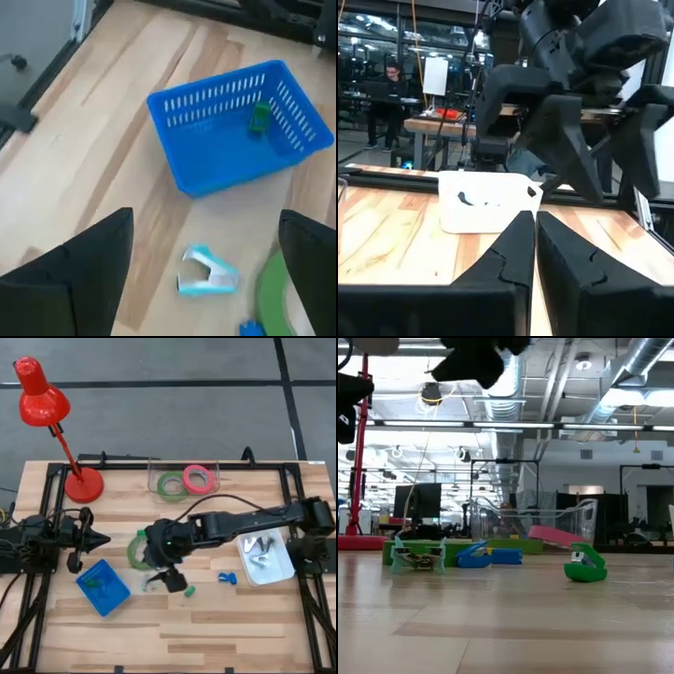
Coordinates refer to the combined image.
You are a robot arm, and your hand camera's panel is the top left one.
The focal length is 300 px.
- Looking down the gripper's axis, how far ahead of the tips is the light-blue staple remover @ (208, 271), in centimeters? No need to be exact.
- Still 13 centimeters.
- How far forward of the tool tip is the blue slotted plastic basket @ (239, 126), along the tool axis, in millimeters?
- Roughly 253 millimeters ahead of the tips.
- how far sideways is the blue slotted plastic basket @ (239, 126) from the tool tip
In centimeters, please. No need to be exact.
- It comes to 6 centimeters right.
